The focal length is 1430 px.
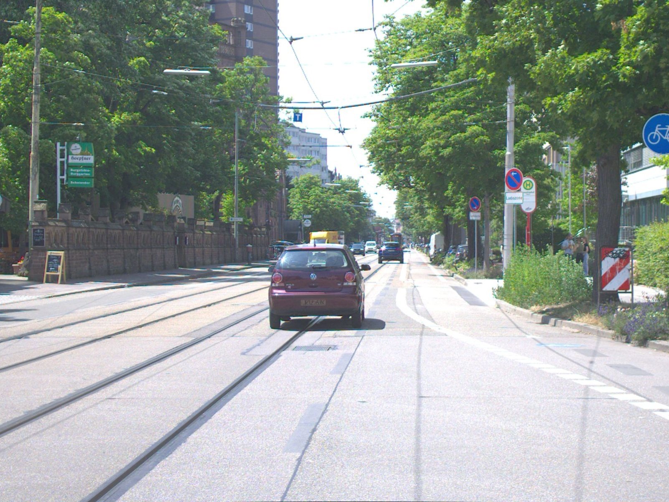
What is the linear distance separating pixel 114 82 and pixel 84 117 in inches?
240

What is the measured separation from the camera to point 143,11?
210 feet

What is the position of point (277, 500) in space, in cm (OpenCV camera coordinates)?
(-34, 148, 856)

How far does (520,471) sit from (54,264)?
4288cm

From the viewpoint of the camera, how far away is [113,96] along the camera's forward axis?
64038 millimetres

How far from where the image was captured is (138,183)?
77.6 metres

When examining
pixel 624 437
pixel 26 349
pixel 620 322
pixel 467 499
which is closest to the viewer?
pixel 467 499

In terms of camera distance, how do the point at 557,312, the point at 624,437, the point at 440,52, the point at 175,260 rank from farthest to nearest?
the point at 175,260
the point at 440,52
the point at 557,312
the point at 624,437

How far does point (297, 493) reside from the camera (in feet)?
28.6

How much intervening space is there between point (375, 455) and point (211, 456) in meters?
1.19

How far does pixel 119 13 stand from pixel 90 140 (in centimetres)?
989

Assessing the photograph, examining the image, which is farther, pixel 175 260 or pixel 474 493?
pixel 175 260

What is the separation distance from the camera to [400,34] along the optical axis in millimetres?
68111

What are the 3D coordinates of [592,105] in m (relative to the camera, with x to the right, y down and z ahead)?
(3.89, -2.18, 21.58)

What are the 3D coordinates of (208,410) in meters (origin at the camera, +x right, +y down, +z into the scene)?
(-1.16, 1.46, 13.26)

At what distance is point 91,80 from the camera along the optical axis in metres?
55.3

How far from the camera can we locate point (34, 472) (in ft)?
31.4

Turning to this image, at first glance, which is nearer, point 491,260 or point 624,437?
point 624,437

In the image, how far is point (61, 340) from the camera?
23.0 m

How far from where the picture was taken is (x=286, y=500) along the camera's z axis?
8.47 meters

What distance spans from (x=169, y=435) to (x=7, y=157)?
49.0 m

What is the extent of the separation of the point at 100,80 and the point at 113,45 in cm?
366

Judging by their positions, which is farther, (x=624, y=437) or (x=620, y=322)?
(x=620, y=322)
